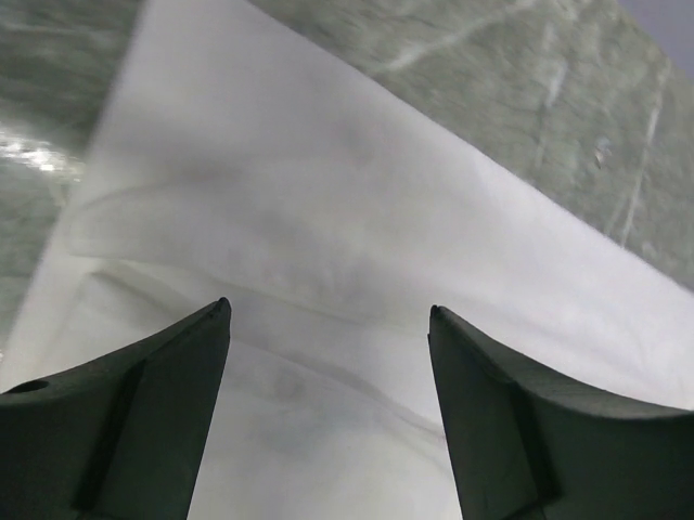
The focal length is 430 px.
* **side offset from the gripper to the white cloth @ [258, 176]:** Left: 3.4 centimetres.
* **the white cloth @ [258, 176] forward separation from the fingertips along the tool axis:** 6.9 centimetres.
